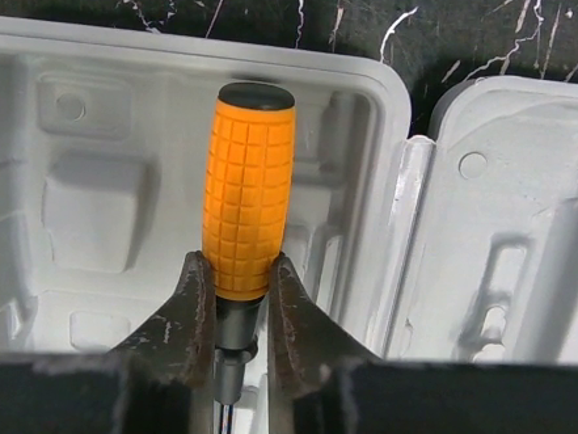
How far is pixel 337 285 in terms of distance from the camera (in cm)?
16.0

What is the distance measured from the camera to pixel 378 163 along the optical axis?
0.140 m

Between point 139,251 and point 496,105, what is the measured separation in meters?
0.114

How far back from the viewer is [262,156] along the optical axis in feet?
0.400

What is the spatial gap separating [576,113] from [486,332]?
79 mm

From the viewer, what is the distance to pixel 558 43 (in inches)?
6.02

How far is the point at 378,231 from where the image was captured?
15.4 centimetres

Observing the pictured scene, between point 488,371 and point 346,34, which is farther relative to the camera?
point 346,34

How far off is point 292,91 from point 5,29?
7.7cm

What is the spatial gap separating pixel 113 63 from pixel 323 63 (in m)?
0.058

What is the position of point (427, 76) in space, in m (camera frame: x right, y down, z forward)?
(0.041, -0.042, 0.154)

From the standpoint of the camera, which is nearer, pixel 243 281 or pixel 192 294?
pixel 192 294

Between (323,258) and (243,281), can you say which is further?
(323,258)

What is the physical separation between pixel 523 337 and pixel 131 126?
0.149 metres

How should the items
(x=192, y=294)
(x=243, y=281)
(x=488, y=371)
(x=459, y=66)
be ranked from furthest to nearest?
(x=459, y=66), (x=243, y=281), (x=192, y=294), (x=488, y=371)

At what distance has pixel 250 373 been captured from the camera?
175 mm

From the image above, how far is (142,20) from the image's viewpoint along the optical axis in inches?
5.66

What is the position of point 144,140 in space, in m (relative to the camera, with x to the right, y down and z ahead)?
(-0.043, -0.023, 0.150)

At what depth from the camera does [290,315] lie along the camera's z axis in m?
0.099

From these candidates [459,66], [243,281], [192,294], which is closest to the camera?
[192,294]

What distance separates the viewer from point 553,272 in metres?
0.174

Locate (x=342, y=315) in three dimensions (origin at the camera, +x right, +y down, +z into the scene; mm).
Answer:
(16, 30, 161)

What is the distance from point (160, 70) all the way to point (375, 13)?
0.063 m
